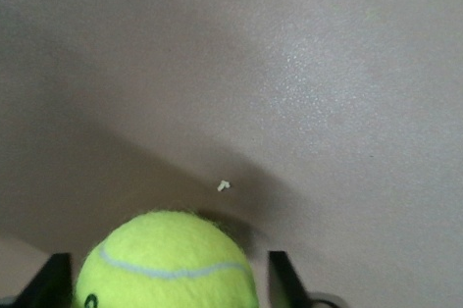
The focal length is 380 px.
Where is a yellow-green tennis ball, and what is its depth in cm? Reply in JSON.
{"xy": [166, 291], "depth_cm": 10.6}
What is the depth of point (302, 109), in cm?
15.1
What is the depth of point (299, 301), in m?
0.117
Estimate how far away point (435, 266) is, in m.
0.167
